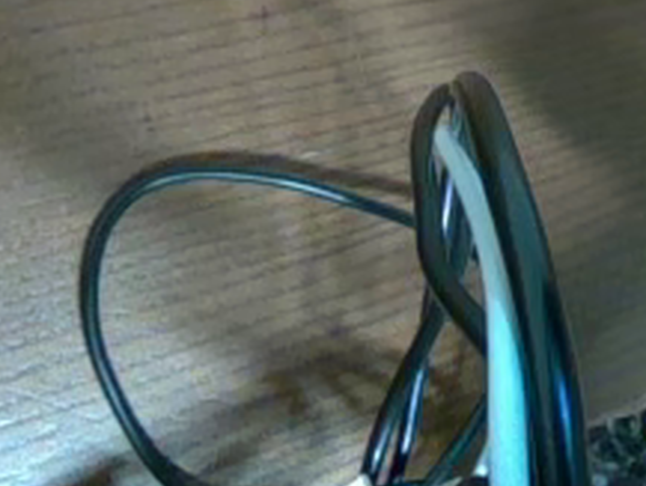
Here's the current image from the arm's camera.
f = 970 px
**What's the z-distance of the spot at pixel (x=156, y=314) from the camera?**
About 23.8 cm.

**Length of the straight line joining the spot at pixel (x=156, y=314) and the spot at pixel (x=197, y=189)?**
About 3.0 cm.

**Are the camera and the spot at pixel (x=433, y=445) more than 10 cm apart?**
Yes.

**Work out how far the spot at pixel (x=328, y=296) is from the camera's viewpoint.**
About 25.1 cm.

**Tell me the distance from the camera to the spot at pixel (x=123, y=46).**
About 23.6 cm.

